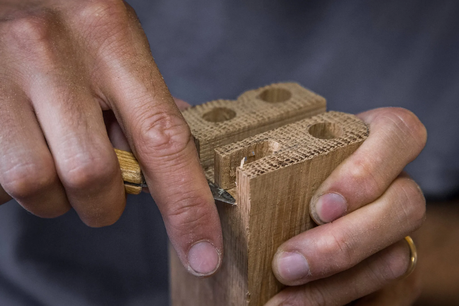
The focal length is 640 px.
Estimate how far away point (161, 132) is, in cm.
19.4
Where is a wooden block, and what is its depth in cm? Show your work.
Pixel: (250, 116)
Endpoints: (192, 132), (321, 96)
Size in pixels = sqrt((321 - 192)^2 + (132 - 96)^2) = 134 px
True size ≈ 4.9 cm
Depth = focal length * true size / size in pixels = 640 * 4.9 / 134 = 23.4 cm
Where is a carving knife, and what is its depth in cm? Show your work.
Pixel: (139, 181)
Endpoints: (121, 169), (235, 200)
Size in pixels = sqrt((235 - 121)^2 + (200 - 169)^2) = 118 px
True size ≈ 3.7 cm
Depth = focal length * true size / size in pixels = 640 * 3.7 / 118 = 20.1 cm
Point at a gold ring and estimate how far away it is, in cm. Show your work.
Pixel: (411, 258)
Endpoints: (407, 276), (410, 237)
Size in pixels = sqrt((410 - 407)^2 + (276 - 237)^2) = 39 px
True size ≈ 1.5 cm
Depth = focal length * true size / size in pixels = 640 * 1.5 / 39 = 24.6 cm
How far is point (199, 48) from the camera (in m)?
0.326
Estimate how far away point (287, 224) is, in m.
0.205
